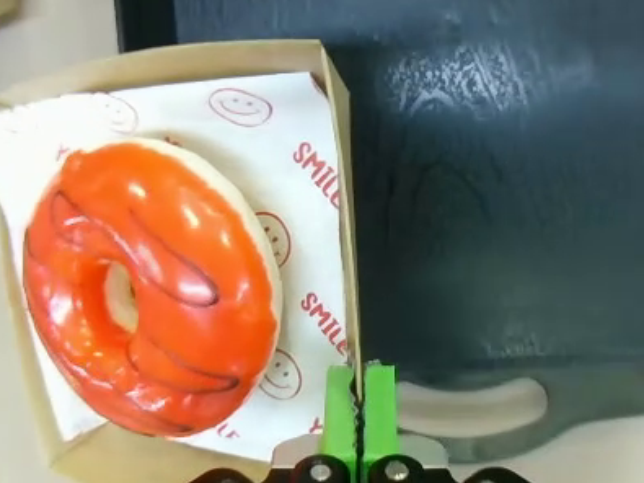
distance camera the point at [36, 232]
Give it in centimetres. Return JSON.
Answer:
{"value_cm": 16.4}
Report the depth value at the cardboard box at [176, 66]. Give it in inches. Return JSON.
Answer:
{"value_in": 5.9}
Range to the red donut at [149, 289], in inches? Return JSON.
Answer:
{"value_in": 5.9}
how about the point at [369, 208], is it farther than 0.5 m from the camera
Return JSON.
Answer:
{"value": false}
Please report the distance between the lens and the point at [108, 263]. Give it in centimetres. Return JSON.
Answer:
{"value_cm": 16.6}
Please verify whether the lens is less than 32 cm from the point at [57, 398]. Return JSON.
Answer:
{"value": true}
